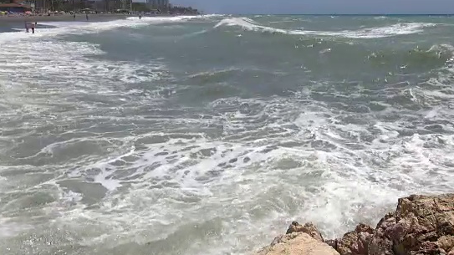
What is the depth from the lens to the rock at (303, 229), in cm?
396.2
